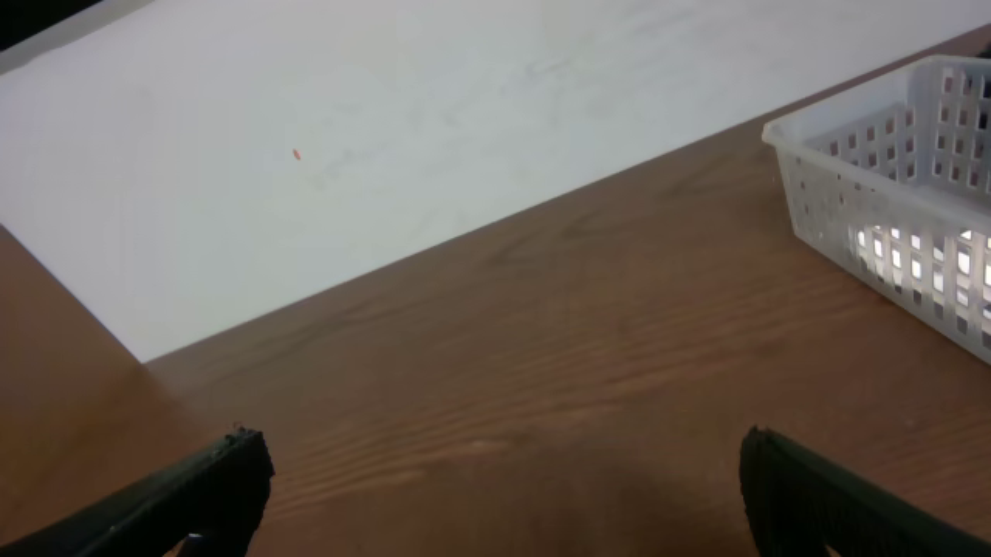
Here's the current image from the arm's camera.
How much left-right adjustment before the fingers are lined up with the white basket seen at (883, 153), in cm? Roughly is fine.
Right 28 cm

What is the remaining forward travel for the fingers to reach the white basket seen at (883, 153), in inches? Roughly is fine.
11 in

